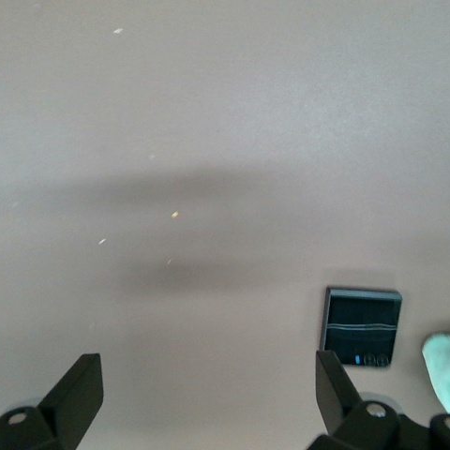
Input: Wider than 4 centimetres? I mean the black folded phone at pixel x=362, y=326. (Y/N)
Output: Y
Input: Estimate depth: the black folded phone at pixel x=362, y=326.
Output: I'd estimate 371 millimetres.
